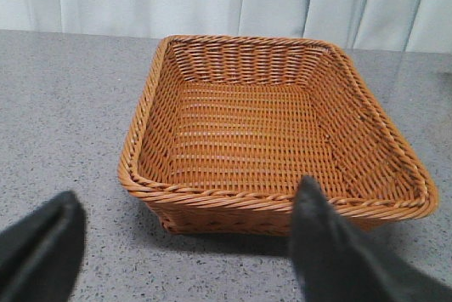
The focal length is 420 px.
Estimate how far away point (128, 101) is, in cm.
55.3
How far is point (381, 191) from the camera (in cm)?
36.1
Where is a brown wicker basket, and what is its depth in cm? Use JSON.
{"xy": [241, 115], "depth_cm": 51.5}
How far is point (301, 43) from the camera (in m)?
0.570
